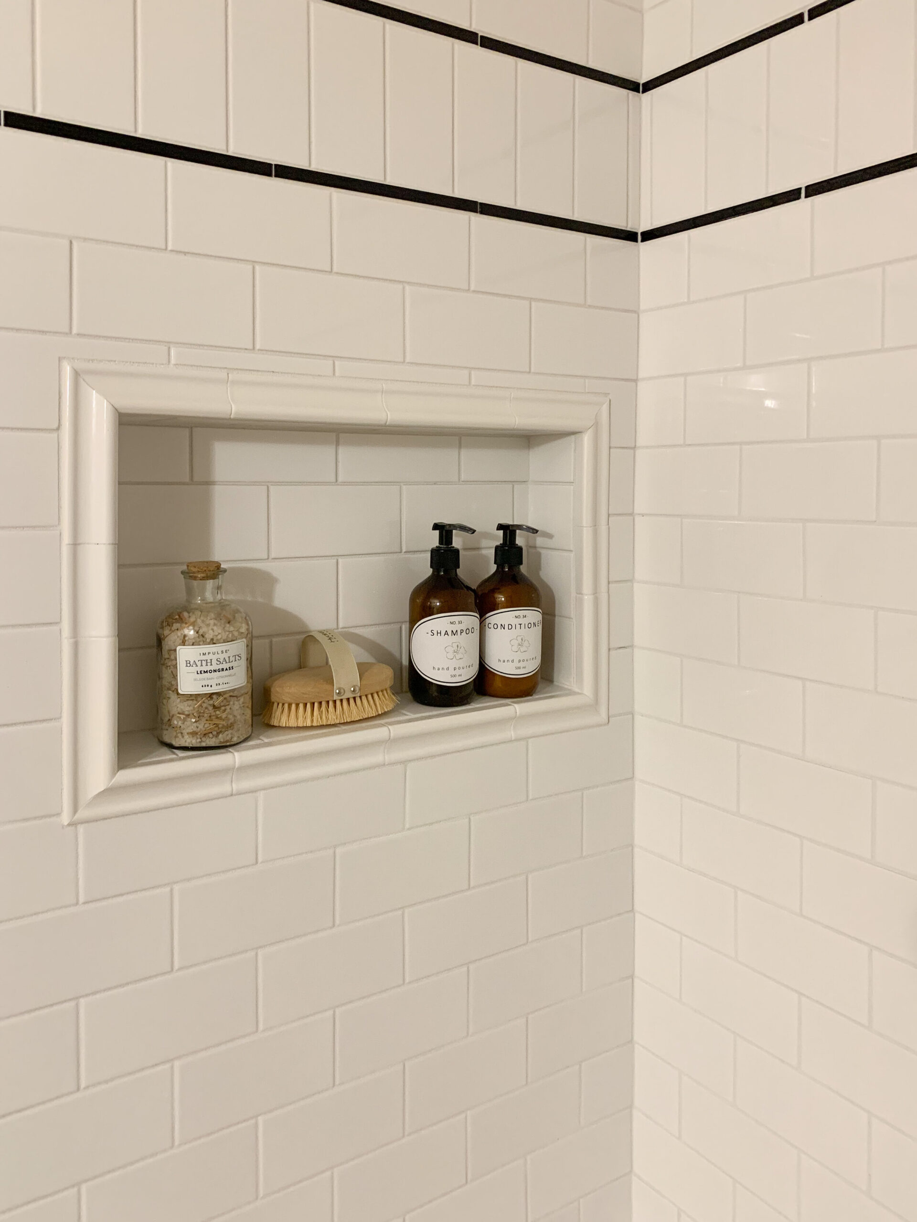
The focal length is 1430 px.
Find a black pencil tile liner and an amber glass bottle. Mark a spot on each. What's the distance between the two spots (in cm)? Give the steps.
Black pencil tile liner: at (723, 214), depth: about 145.0 cm
Amber glass bottle: at (444, 629), depth: about 143.1 cm
Offset in the image plane: about 50.7 cm
Depth offset = 145.0 - 143.1 = 1.9 cm
Straight-line distance = sqrt(offset in the image plane^2 + depth offset^2) = sqrt(50.7^2 + 1.9^2) = 50.7 cm
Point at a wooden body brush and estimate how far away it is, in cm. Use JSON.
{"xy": [328, 688], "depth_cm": 136.1}
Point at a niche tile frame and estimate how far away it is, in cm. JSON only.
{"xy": [322, 409], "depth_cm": 132.4}
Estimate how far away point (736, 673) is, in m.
1.469
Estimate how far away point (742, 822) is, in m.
1.474
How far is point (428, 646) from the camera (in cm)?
143.6
